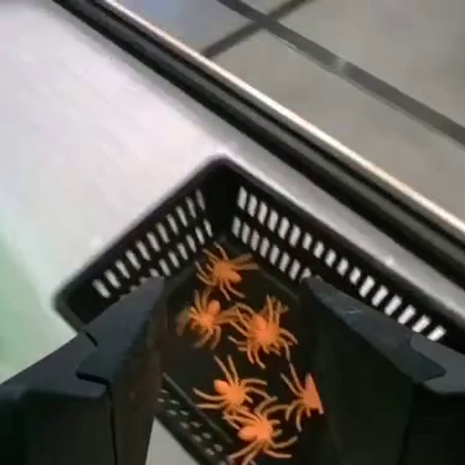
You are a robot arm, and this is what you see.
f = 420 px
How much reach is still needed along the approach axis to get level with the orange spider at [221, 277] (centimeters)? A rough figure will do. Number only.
12
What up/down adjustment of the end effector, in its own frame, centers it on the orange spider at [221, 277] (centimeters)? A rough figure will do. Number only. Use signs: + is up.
-5
